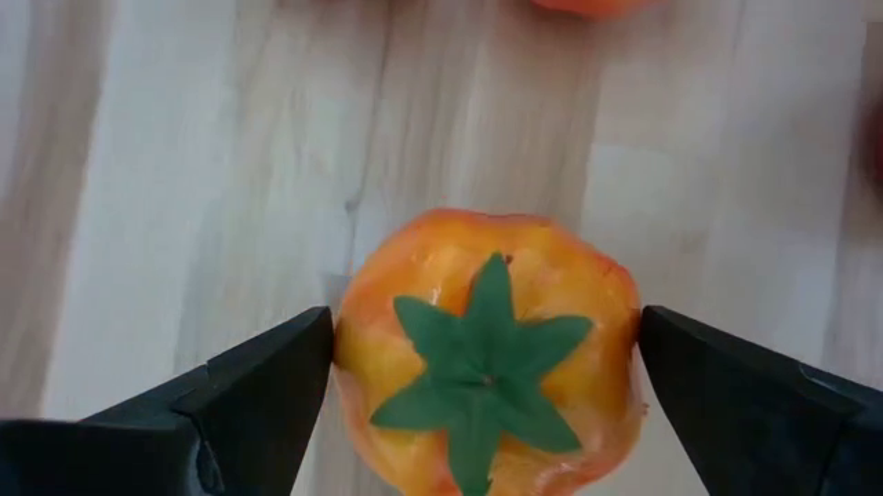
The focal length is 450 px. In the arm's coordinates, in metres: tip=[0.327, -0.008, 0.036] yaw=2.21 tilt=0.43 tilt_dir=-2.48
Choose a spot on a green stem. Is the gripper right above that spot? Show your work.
Green stem: pixel (486, 288)
Spot straight below the gripper: (487, 329)
Error right in the picture ≈ -0.001 m
Error up in the picture ≈ 0.011 m
Picture right, in the arm's axes = (cos(yaw), sin(yaw)) = (cos(2.21), sin(2.21)) = (-0.597, 0.803)
Picture up, in the arm's axes = (-sin(yaw), cos(yaw)) = (-0.803, -0.597)
Move = error right * picture right + error up * picture up = -0.001 * (-0.597, 0.803) + 0.011 * (-0.803, -0.597) = (-0.008, -0.007) m
Goal = tip + move = (0.327, -0.008) + (-0.008, -0.007) = (0.319, -0.015) m
Length of the move = sqrt((-0.008)^2 + (-0.007)^2) = 0.011 m
Lined up (within 0.02 m)? 0.011 < 0.02, so yes
